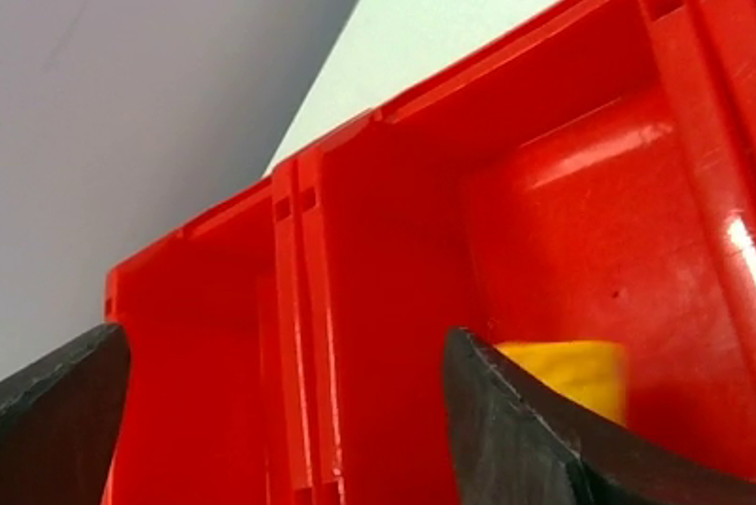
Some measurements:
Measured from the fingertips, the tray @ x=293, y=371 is six centimetres away.
